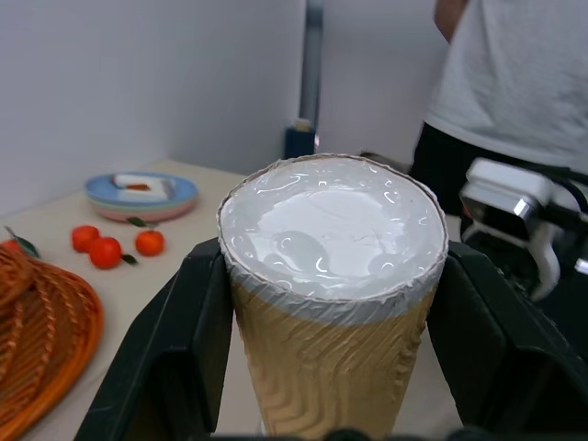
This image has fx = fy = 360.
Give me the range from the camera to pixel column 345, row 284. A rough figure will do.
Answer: 0.07 meters
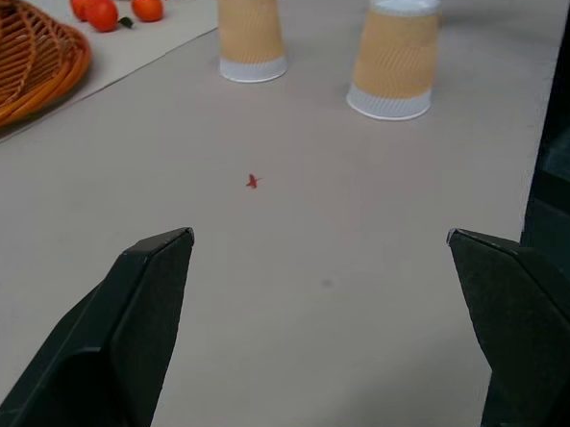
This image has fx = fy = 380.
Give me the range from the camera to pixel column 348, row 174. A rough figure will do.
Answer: 0.27 meters
